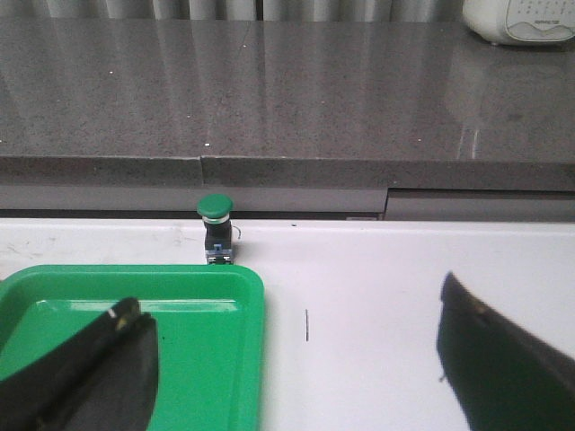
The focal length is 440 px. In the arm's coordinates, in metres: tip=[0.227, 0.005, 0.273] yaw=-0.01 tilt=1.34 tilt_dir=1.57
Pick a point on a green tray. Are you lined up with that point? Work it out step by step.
Green tray: pixel (207, 309)
Going straight down, the gripper lands: below the picture
Gap right in the picture ≈ -0.093 m
Gap up in the picture ≈ 0.235 m
Picture right, in the arm's axes = (cos(yaw), sin(yaw)) = (cos(-0.01), sin(-0.01)) = (1.000, -0.010)
Picture up, in the arm's axes = (-sin(yaw), cos(yaw)) = (0.010, 1.000)
Move = gap right × picture right + gap up × picture up = -0.093 × (1.000, -0.010) + 0.235 × (0.010, 1.000) = (-0.091, 0.236) m
Target = tip + move = (0.227, 0.005) + (-0.091, 0.236) = (0.136, 0.241) m
Length of the move = √((-0.091)² + 0.236²) = 0.253 m
Lined up (within 0.02 m)? 0.253 ≥ 0.02, so no
